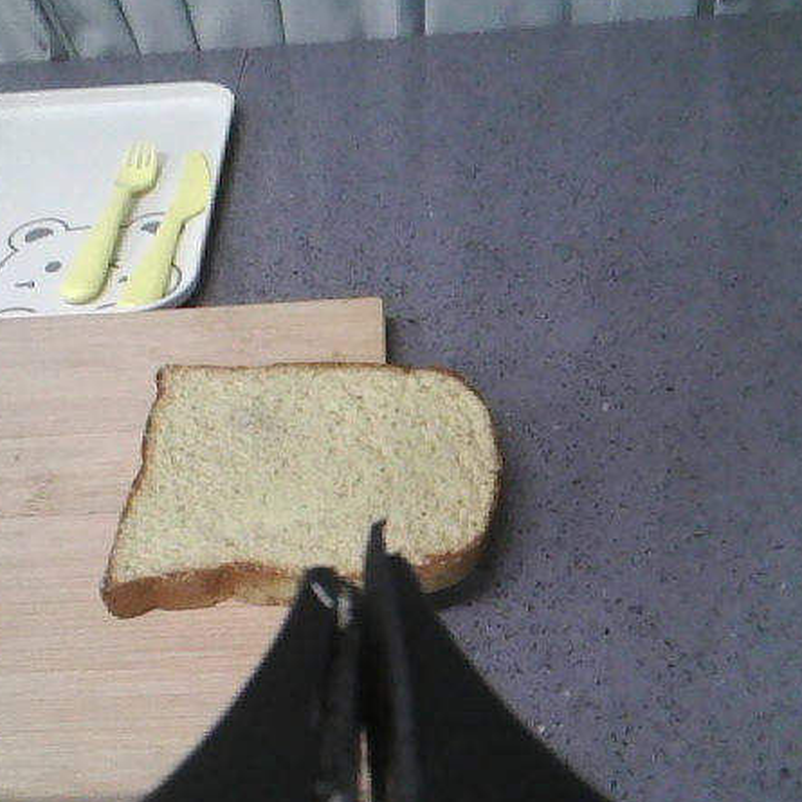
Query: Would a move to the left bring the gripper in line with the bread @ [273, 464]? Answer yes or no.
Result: Yes
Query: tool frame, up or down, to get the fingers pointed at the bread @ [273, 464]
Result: In the gripper frame, the vertical direction toward the bread @ [273, 464] is down.
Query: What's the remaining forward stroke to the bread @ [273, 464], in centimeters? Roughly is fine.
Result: Projected onto the approach axis, the distance from the fingertips to the bread @ [273, 464] comes to 21 cm.
